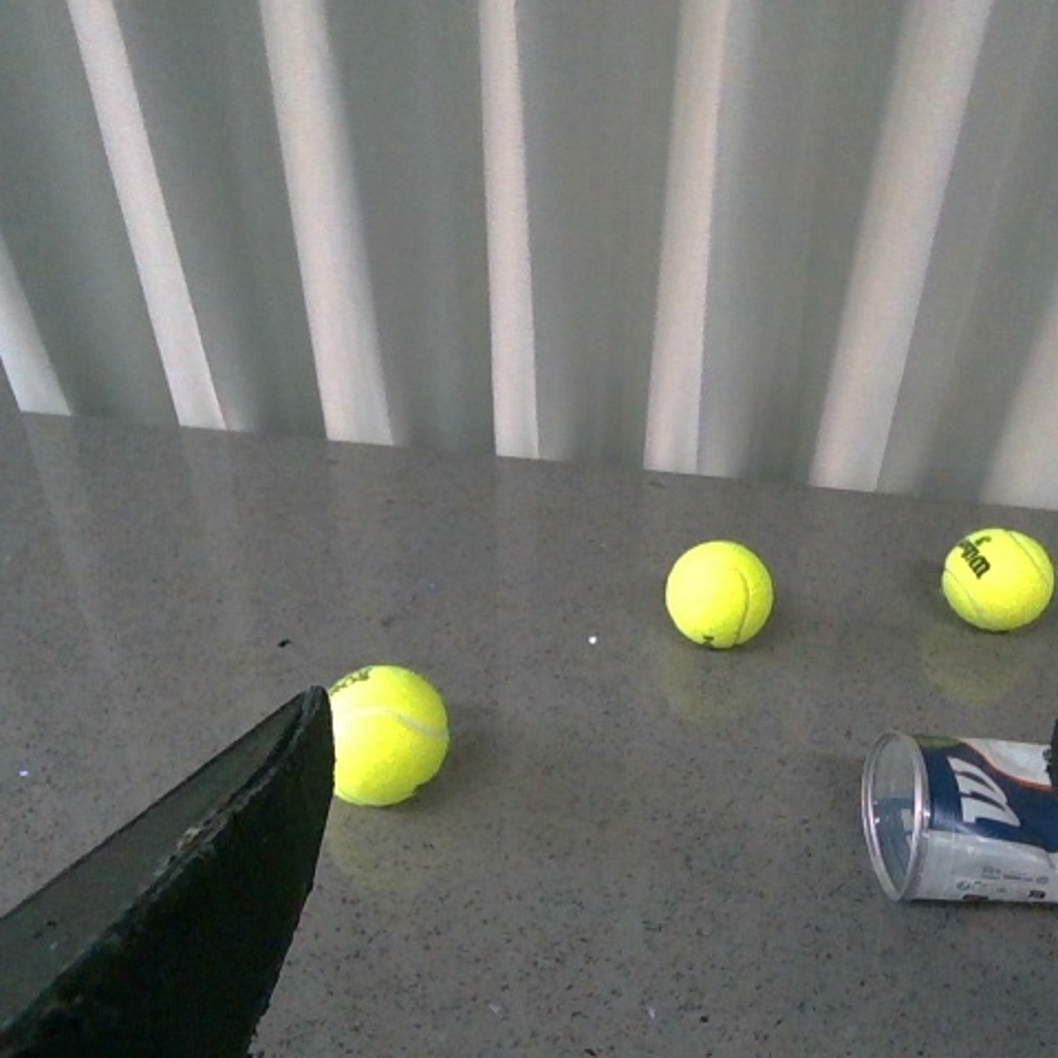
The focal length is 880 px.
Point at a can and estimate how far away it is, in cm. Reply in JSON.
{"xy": [962, 814], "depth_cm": 36.5}
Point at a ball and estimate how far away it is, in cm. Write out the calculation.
Position in the image: (999, 578)
Opposite edges: (998, 530), (998, 631)
Size in the image = 631 - 530 = 101 px
True size ≈ 6.6 cm
Depth = focal length × true size / size in the image = 880 × 6.6 / 101 = 57.5 cm
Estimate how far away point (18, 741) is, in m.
0.456
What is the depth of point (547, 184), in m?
0.648
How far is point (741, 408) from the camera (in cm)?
72.8
